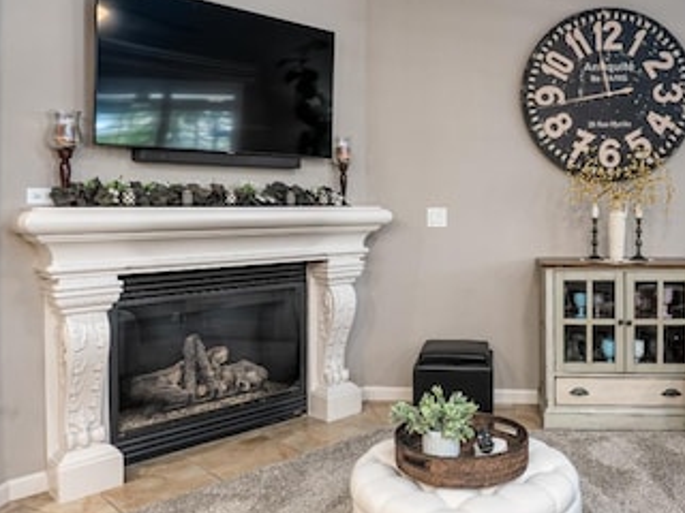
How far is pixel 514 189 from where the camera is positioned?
3.82m

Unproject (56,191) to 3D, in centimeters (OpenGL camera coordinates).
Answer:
(-114, 29, -290)

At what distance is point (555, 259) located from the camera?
358 centimetres

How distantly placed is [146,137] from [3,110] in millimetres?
540

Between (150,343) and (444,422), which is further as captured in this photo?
(150,343)

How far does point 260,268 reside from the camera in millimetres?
3553

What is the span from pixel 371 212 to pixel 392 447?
175 centimetres

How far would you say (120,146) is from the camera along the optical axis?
3.09 m

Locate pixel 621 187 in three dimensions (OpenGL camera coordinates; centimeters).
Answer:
(169, 42, -361)

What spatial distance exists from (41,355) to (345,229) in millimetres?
1523

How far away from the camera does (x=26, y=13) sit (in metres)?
2.86

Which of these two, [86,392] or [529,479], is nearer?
[529,479]

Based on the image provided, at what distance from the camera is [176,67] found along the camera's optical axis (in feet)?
10.3

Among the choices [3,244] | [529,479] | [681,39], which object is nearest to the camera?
[529,479]

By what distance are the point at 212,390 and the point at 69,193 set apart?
49.6 inches

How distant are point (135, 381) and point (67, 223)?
0.93 meters

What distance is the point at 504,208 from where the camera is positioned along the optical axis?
3850 millimetres

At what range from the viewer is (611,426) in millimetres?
3326

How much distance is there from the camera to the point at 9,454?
299 centimetres

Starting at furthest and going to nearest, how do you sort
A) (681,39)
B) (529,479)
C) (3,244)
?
(681,39), (3,244), (529,479)

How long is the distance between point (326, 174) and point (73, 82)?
1398 mm

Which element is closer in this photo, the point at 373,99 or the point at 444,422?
the point at 444,422

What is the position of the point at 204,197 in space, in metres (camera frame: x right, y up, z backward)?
(-0.63, 0.29, -3.20)
